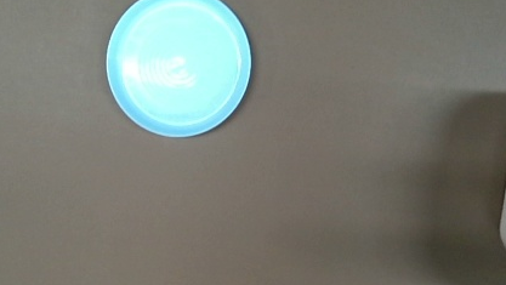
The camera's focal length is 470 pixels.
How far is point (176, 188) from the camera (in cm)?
63.8
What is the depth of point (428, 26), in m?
0.581
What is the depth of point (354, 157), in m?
0.612
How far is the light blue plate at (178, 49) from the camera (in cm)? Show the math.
True size ≈ 18.4 cm
Edges: (107, 62), (250, 62)
Apparent size = 250 − 107 = 143 px
Distance = focal length × true size / apparent size = 470 × 18.4 / 143 = 60.5 cm
